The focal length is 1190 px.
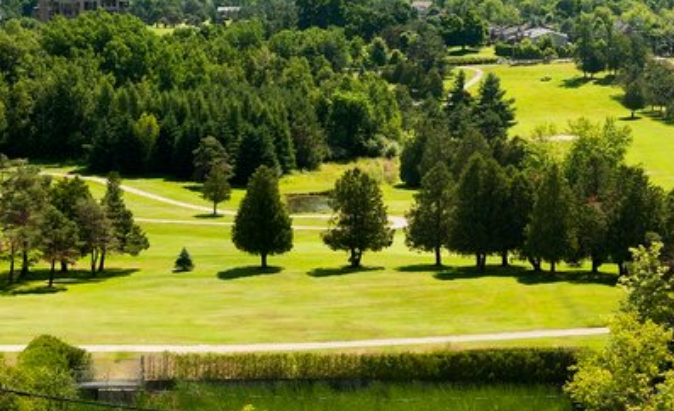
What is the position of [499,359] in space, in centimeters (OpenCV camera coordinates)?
(656, 618, 4817)

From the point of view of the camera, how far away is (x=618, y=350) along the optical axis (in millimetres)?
41515

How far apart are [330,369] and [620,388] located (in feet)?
40.6

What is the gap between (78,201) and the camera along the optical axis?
72.1m

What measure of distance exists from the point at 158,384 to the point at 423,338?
13.1 m

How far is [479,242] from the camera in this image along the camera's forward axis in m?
72.1

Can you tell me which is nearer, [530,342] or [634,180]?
[530,342]

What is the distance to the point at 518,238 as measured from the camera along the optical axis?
72.4m

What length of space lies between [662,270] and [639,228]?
18023mm

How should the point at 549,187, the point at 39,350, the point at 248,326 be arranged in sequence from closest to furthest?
the point at 39,350
the point at 248,326
the point at 549,187

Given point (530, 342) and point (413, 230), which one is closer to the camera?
point (530, 342)

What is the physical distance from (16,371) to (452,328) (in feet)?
71.9

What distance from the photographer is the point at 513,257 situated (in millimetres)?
76600

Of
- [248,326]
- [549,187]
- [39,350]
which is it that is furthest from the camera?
[549,187]

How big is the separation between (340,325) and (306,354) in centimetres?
823

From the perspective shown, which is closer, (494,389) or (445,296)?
(494,389)

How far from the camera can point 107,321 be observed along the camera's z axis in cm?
5729

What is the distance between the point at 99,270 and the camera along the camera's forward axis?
2937 inches

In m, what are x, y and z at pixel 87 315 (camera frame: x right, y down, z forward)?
(-12.35, 5.42, 59.10)

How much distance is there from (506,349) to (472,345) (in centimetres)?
353

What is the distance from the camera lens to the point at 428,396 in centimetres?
4673

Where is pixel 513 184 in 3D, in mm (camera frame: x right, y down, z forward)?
(10676, -1283, 72232)

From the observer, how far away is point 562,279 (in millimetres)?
67366
